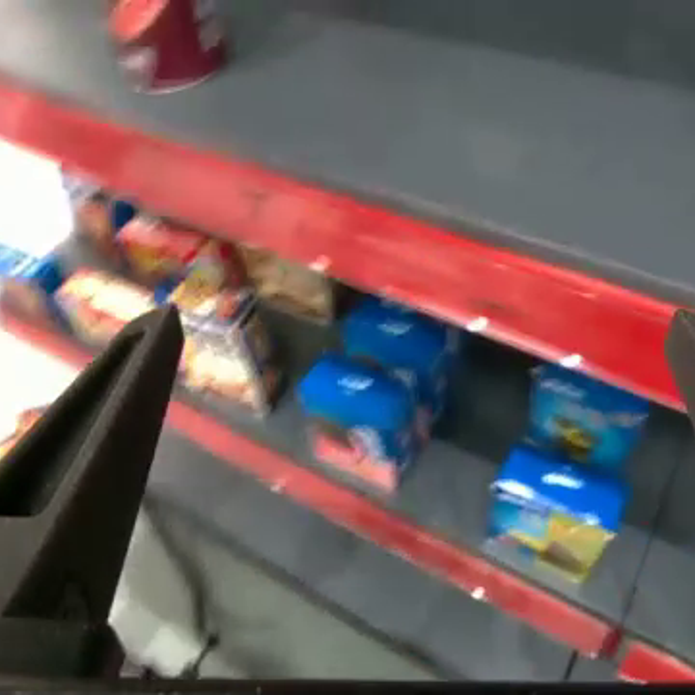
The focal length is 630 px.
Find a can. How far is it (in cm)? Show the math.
Pixel: (165, 29)
Edge pixels: (118, 46), (224, 46)
Apparent size = 224 - 118 = 106 px
True size ≈ 5.9 cm
Depth = focal length · true size / apparent size = 630 · 5.9 / 106 = 35.1 cm
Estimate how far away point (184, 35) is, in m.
0.35
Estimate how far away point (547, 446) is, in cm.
63.2
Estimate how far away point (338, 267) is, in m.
0.33
